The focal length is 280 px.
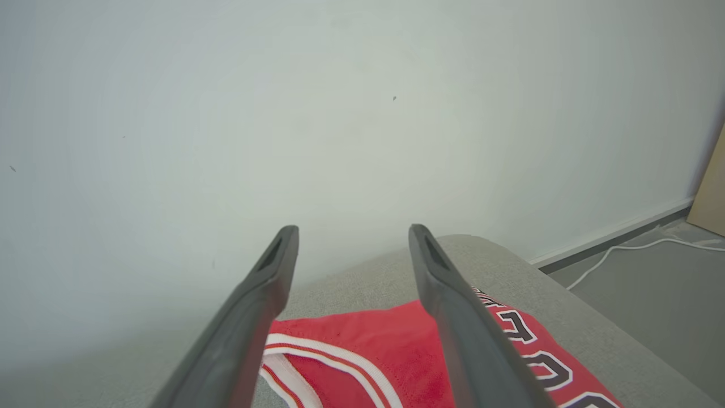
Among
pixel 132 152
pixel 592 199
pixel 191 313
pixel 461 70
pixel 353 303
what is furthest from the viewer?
pixel 592 199

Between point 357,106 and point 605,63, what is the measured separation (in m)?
0.487

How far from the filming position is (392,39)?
0.418m

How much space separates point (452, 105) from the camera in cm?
47.9

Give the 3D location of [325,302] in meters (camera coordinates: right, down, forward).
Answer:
(-0.046, 0.126, 0.356)

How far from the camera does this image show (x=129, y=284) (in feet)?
1.543

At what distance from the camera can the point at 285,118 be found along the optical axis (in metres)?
0.427

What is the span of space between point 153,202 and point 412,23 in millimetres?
482

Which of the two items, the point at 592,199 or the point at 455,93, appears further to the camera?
the point at 592,199

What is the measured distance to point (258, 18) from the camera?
1.208 ft

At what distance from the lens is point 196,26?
355 mm

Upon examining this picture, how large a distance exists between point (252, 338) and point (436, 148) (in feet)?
1.584

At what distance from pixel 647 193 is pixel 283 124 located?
87.4cm

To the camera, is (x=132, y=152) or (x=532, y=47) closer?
(x=132, y=152)

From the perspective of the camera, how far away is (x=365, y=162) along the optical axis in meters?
0.485

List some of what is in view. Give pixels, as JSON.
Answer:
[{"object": "red garment", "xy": [362, 346]}]

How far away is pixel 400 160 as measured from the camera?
19.58 inches

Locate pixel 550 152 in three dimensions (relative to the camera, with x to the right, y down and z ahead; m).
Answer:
(0.381, -0.104, 0.557)
